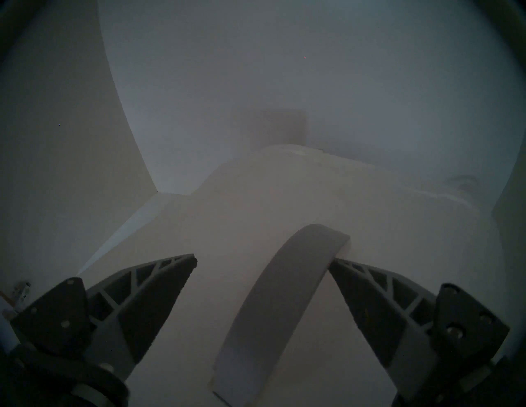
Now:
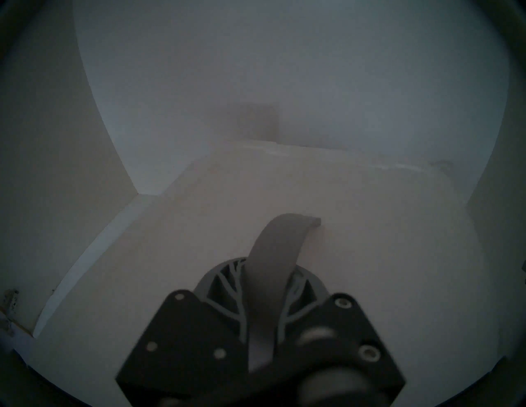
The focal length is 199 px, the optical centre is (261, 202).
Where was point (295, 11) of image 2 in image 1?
[329, 17]
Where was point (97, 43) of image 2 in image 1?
[123, 38]
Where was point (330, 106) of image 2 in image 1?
[359, 115]
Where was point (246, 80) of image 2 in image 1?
[275, 84]
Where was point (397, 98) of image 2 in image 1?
[426, 110]
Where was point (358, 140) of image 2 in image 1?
[386, 151]
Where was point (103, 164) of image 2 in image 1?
[124, 161]
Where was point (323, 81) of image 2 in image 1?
[354, 90]
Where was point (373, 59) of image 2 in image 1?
[405, 71]
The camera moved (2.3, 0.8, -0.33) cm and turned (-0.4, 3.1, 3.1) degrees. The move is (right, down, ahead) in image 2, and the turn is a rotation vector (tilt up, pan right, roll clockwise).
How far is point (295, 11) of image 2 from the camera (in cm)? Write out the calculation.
Match in image 1: (329, 17)
Lens distortion: too large to triangulate
Depth: about 26.8 cm
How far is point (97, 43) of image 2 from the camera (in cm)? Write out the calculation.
Match in image 1: (123, 38)
Lens distortion: too large to triangulate
Depth: about 33.2 cm
